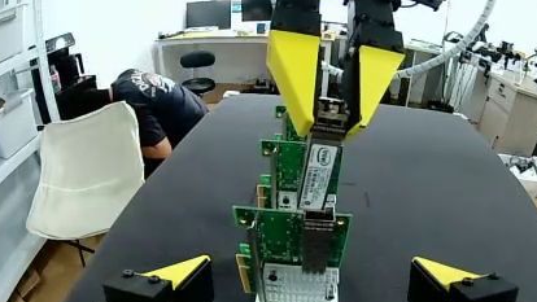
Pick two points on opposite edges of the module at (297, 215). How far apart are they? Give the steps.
True size: about 5.7 cm
Endpoints: (248, 206), (349, 225)
Apparent size = sqrt((349 - 248)^2 + (225 - 206)^2) = 103 px
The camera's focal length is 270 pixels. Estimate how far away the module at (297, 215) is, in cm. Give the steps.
Depth = focal length * true size / apparent size = 270 * 5.7 / 103 = 14.9 cm
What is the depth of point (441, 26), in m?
2.435
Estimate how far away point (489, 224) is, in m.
0.346
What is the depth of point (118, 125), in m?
0.926
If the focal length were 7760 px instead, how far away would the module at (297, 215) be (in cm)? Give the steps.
Depth = focal length * true size / apparent size = 7760 * 5.7 / 103 = 429.4 cm
